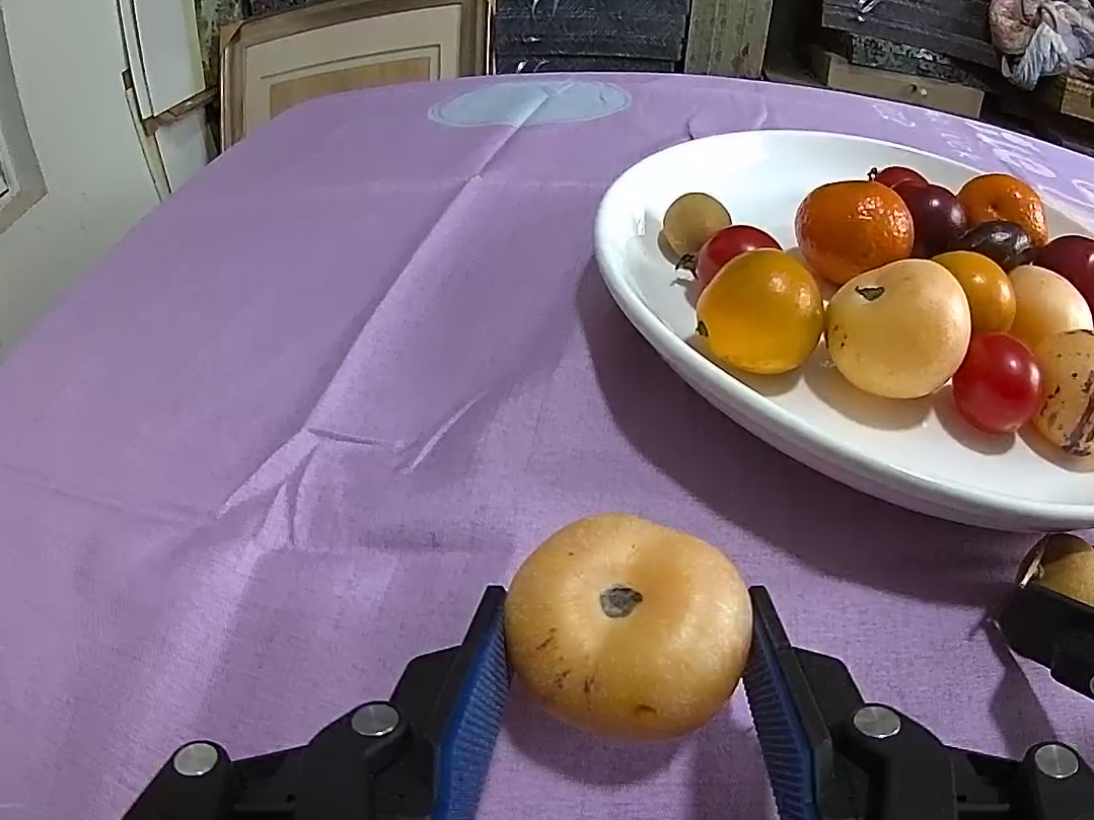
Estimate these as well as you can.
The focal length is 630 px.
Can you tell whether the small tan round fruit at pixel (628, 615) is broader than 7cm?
No.
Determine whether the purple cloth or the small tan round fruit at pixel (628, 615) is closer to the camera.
small tan round fruit
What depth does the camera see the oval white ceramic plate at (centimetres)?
16.8
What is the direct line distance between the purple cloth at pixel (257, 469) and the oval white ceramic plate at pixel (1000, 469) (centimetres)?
23.3
